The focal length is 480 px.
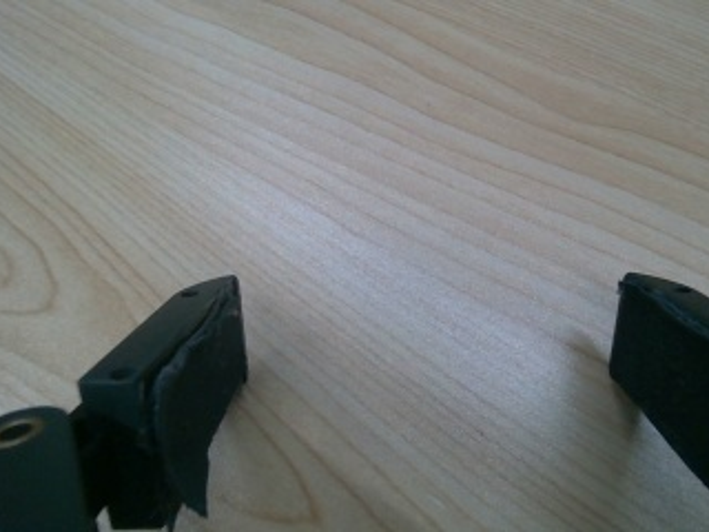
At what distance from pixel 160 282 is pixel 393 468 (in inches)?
2.76

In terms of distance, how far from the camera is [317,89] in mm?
148

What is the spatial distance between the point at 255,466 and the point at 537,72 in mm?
137

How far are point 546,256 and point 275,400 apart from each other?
7.4 cm

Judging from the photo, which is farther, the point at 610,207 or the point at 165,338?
the point at 610,207

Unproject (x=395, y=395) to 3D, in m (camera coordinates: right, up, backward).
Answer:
(0.009, -0.028, -0.105)

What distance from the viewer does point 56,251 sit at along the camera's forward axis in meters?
0.126

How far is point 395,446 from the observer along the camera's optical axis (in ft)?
0.328

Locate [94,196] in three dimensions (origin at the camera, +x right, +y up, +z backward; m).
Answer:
(-0.070, 0.019, -0.134)

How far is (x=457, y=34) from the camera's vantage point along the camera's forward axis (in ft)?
0.514

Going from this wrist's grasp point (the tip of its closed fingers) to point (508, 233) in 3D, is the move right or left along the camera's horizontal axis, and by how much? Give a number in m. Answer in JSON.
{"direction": "right", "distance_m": 0.023}

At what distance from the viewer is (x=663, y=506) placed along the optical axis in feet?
0.300

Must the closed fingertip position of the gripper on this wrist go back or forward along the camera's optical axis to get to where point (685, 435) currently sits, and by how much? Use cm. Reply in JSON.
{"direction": "back", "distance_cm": 4.2}

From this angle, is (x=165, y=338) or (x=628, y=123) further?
(x=628, y=123)

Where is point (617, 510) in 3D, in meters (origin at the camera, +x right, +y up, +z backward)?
(0.053, -0.049, -0.093)

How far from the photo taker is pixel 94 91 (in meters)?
0.153

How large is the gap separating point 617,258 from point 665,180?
0.031 meters

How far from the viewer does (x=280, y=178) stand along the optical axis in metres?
0.133

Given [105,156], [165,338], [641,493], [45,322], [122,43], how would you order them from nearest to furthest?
1. [165,338]
2. [641,493]
3. [45,322]
4. [105,156]
5. [122,43]

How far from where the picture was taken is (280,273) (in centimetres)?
12.0

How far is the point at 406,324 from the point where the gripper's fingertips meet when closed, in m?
0.009

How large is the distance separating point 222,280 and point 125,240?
0.171 ft

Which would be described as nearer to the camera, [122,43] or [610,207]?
[610,207]

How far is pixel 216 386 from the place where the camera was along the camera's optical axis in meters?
0.078

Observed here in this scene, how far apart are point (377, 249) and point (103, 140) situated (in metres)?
0.087

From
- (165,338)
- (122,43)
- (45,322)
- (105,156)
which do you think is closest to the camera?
(165,338)

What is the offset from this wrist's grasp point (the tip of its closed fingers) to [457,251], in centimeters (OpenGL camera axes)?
(0.9, 1.0, -0.9)
